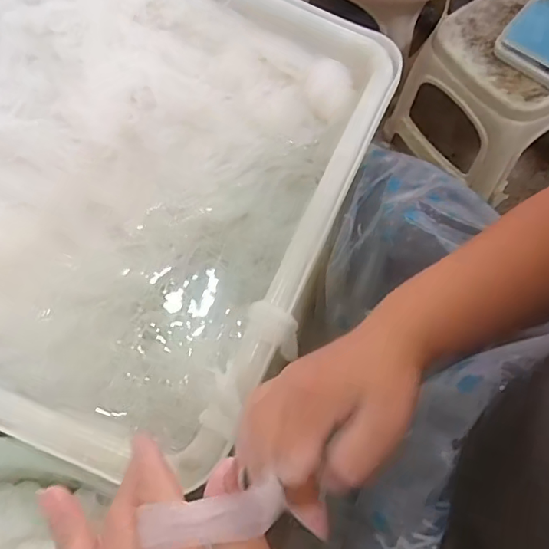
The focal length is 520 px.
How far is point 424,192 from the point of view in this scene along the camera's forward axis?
1.662 ft

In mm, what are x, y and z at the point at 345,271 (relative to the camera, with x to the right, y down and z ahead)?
(76, -6, 540)

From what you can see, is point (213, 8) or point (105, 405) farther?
point (213, 8)

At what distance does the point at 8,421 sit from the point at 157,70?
0.374 metres

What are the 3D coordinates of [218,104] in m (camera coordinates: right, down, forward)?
(-0.060, -0.191, 0.565)

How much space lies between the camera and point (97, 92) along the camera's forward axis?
548mm

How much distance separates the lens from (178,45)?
1.922 ft

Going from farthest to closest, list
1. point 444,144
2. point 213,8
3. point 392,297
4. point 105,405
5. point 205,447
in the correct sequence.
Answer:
point 444,144 → point 213,8 → point 105,405 → point 205,447 → point 392,297

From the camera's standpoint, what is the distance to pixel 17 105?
1.814 feet

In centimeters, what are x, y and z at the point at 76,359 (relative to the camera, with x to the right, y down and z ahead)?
(-17.3, 7.2, 47.5)

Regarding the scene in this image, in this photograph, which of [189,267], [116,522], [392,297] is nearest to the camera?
[116,522]

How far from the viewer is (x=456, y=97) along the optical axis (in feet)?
2.599

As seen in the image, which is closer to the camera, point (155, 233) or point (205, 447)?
point (205, 447)

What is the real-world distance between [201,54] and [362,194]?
9.85 inches

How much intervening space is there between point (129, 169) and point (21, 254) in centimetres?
13.0

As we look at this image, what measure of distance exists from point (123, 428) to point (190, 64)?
15.27 inches

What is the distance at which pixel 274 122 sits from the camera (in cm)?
55.6

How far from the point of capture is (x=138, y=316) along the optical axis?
49.0 centimetres

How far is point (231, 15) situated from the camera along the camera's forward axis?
1.952 ft

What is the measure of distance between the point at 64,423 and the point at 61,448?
0.019m

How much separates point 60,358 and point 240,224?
0.205 meters

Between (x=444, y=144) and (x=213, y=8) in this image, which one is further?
(x=444, y=144)

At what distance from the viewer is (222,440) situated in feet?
1.331
